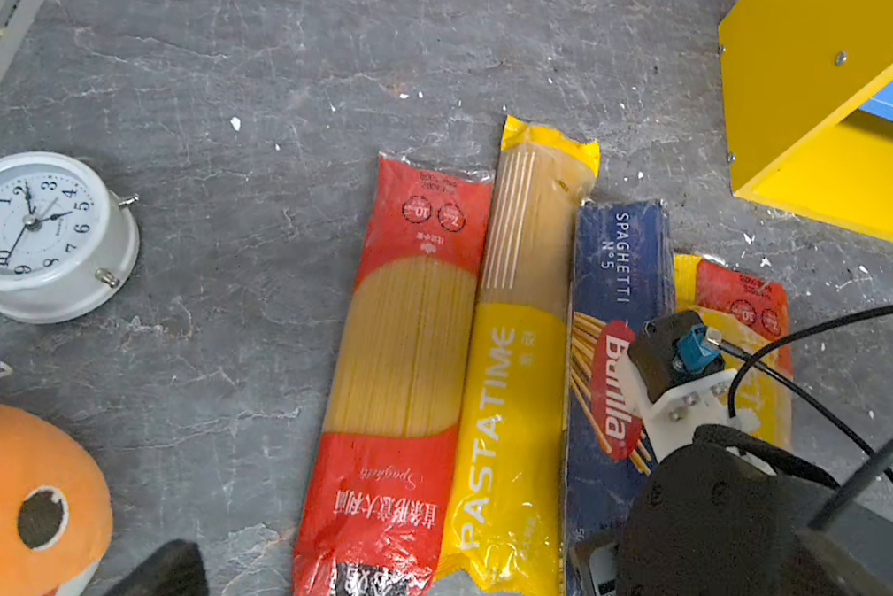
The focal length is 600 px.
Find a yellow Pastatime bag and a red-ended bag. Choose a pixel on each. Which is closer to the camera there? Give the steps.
Yellow Pastatime bag: pixel (506, 488), depth ≈ 36.3 cm
Red-ended bag: pixel (370, 532), depth ≈ 32.5 cm
Compare the depths: 32.5 < 36.3
Closer to the camera: red-ended bag
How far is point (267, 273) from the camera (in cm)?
40.1
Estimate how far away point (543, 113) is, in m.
0.526
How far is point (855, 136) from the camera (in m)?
0.616
